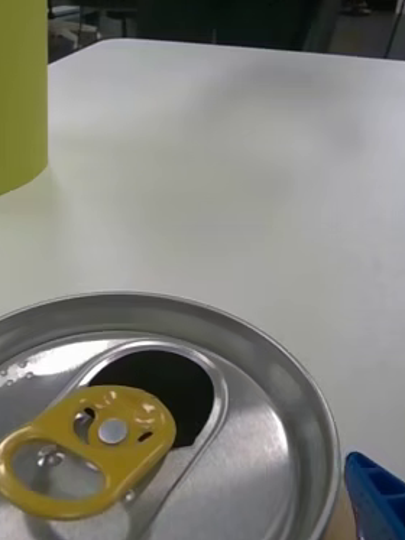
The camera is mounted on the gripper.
Depth-wise, which is further back, the spot at pixel (96,288) or the spot at pixel (169,72)?
Answer: the spot at pixel (169,72)
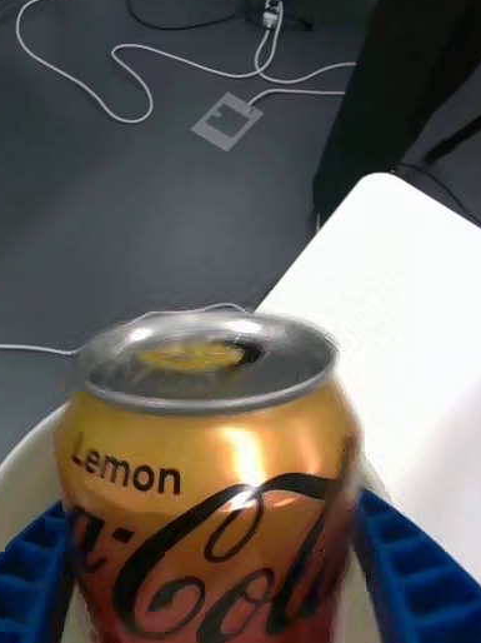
Depth-wise, which is further back, the spot at pixel (376,234) or the spot at pixel (299,66)?
Answer: the spot at pixel (299,66)
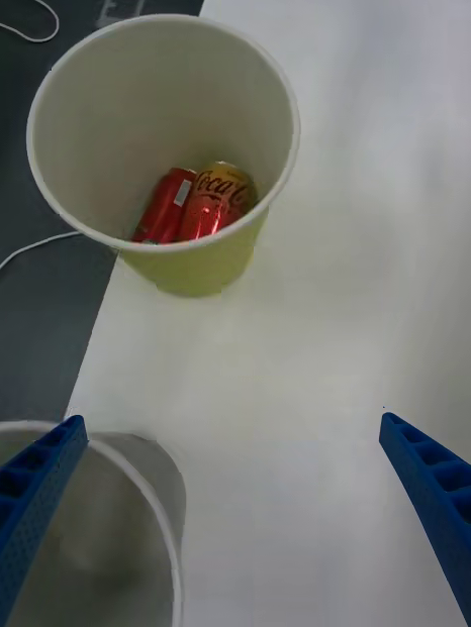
Depth-wise, which is further back, the can at (206,202) or the spot at pixel (12,340)?
Answer: the spot at pixel (12,340)
